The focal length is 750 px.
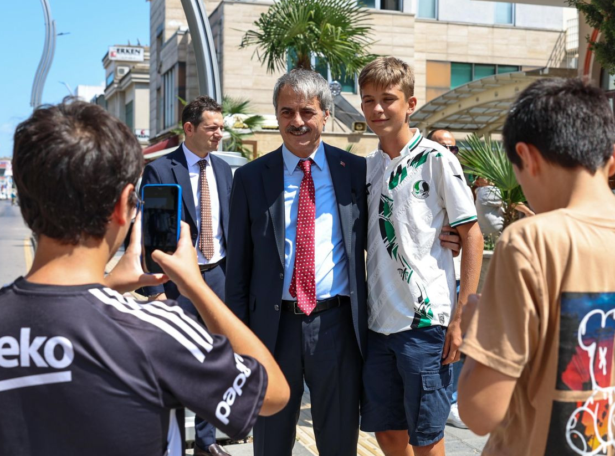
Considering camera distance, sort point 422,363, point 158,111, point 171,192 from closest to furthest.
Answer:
1. point 171,192
2. point 422,363
3. point 158,111

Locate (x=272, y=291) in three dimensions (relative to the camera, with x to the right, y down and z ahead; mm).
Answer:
(-156, 281, 3322)

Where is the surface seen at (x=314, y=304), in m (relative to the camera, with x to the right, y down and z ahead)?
(0.03, 0.34, 3.30)

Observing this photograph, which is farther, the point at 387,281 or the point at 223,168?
the point at 223,168

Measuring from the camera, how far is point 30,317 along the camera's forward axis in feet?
5.08

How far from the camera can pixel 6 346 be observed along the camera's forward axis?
1.55 m

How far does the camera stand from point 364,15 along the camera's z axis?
29.5 meters

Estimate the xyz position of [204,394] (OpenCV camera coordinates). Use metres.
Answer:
(-0.22, 0.36, 1.63)

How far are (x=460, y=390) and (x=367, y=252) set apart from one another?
173 cm

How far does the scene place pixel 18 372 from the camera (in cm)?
154

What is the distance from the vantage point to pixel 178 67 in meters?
34.2

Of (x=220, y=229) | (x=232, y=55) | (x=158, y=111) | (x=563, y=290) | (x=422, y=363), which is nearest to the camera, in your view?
(x=563, y=290)

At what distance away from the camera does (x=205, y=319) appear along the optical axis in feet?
6.00

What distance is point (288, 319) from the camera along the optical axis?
3.34 metres

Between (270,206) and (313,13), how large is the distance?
12040 millimetres

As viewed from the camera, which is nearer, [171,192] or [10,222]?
[171,192]

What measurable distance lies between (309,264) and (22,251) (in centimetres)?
2123

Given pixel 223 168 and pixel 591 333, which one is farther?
pixel 223 168

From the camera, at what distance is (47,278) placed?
1.61m

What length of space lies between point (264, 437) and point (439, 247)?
118 cm

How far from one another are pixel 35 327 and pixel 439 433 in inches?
84.7

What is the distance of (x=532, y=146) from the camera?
1.76 m

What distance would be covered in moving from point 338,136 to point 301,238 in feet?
74.4
